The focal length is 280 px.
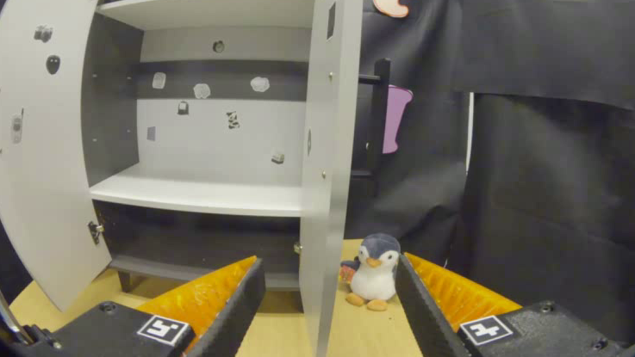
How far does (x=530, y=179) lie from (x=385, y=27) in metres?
0.779

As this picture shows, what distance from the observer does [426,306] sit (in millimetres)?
98

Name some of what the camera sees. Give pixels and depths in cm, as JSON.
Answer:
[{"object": "small penguin toy", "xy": [375, 272], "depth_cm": 60.3}]

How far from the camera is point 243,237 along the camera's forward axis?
0.744 meters

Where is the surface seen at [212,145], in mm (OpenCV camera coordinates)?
(-275, -92, 679)

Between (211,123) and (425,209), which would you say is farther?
(425,209)

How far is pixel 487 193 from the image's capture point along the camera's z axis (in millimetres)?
815

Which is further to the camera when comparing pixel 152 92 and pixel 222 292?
pixel 152 92

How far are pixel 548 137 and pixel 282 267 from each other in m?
0.841

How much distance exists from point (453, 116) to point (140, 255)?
1165 millimetres

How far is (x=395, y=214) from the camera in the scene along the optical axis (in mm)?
1081

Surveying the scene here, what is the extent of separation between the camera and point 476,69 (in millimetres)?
792

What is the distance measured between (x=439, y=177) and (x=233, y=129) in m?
0.803

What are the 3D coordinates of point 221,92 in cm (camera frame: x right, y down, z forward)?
(-24.5, -24.2, 63.7)

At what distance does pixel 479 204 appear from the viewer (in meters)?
0.855

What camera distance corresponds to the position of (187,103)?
2.082ft

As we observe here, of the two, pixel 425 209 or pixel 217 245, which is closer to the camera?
pixel 217 245

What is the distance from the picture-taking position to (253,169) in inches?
28.07
